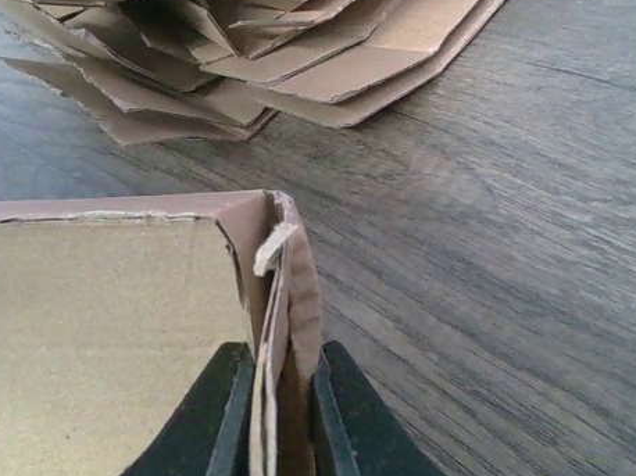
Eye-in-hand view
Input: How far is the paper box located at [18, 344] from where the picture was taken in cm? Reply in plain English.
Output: Around 14.8 cm.
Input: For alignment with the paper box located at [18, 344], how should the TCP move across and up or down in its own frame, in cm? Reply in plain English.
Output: It's 7.1 cm left and 3.2 cm down in the gripper's frame.
